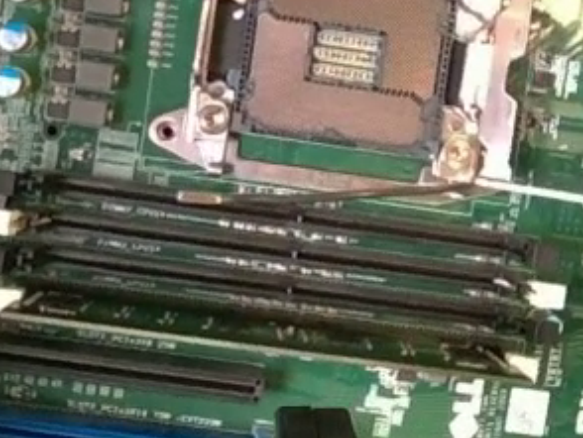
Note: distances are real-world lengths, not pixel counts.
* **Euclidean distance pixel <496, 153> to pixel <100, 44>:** 11.3 cm
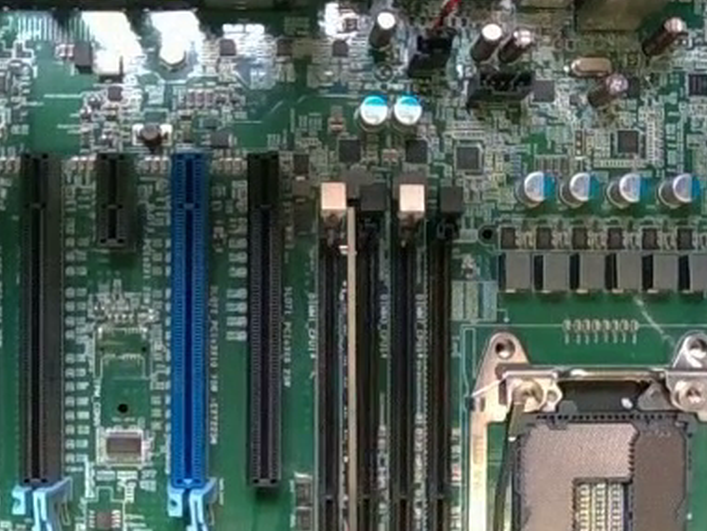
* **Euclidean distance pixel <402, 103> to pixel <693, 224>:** 9.1 cm
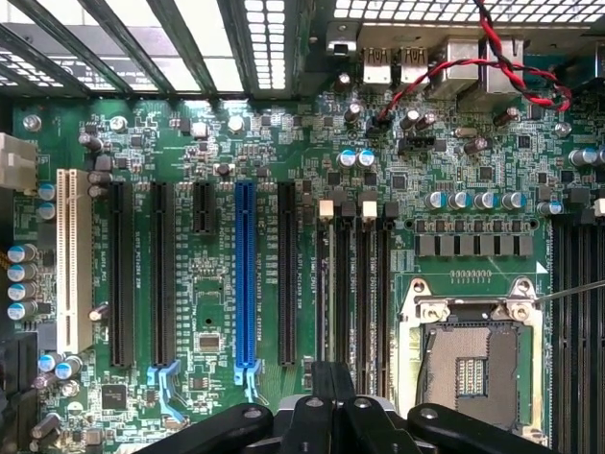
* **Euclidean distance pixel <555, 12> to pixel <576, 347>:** 16.3 cm
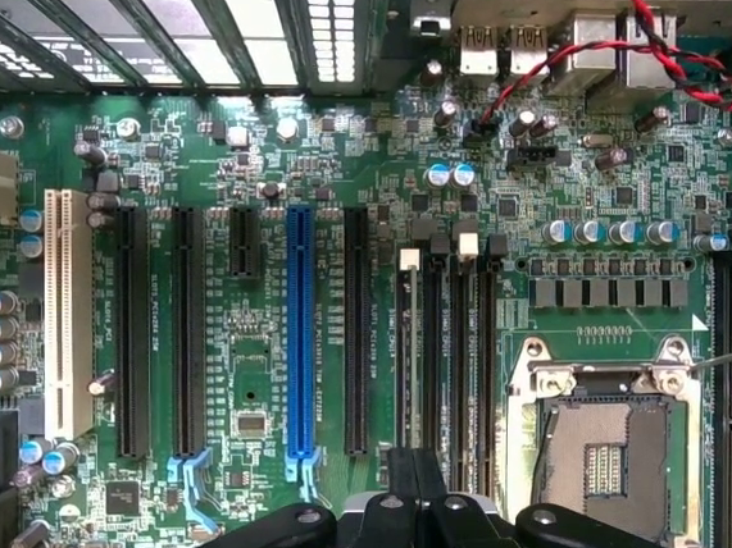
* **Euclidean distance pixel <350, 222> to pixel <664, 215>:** 12.3 cm
